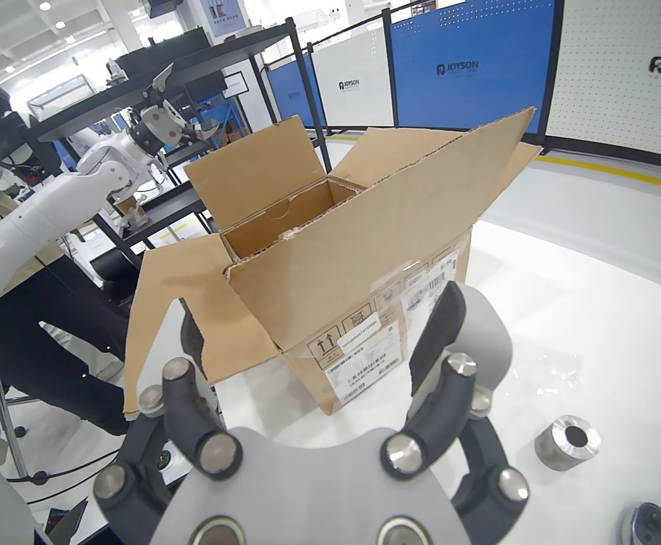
Question: What's the z-distance of the surface at <195, 209> from the camera (m)? Return JSON.
Answer: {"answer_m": 0.828}

Question: Depth-wise, the surface at <497, 61> or the surface at <285, 206>: which comes first? Return JSON.
Answer: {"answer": "surface at <285, 206>"}

Question: The surface at <150, 113> and the surface at <294, 400>: which one is nearer to the camera? Return JSON.
Answer: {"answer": "surface at <294, 400>"}

Question: So how far away from us is the surface at <230, 207> in this picture (m)? Return JSON.
Answer: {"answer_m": 0.450}

Question: Find the distance between the surface at <371, 73> and the camera. Answer in m. Return JSON.
Answer: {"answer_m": 2.582}

Question: What's the length of the vector from the surface at <371, 73> to the surface at <150, 113> (m)? Return JSON.
Answer: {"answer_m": 3.016}

